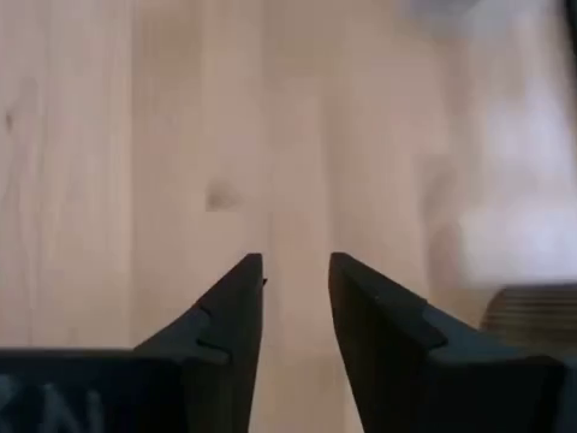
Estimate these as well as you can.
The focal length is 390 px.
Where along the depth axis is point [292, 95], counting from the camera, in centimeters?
~29.2cm.

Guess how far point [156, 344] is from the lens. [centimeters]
~6.1cm.

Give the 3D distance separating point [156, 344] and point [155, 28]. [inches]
~9.5in.

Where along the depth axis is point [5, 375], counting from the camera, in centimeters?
~3.2cm.

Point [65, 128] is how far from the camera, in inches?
~8.1in.

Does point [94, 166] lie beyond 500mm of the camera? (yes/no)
No.

